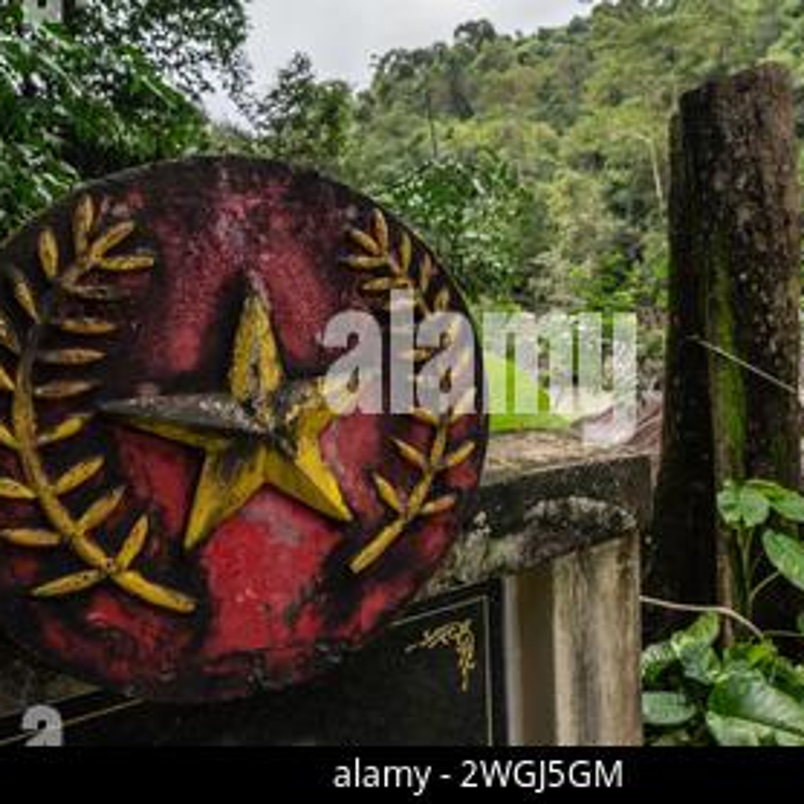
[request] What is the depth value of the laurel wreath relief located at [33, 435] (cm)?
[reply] 81.8 centimeters, roughly.
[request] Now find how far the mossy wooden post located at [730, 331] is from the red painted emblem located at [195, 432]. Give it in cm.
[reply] About 146.0 centimeters apart.
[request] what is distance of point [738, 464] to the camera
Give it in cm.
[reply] Close to 206.5 centimeters.
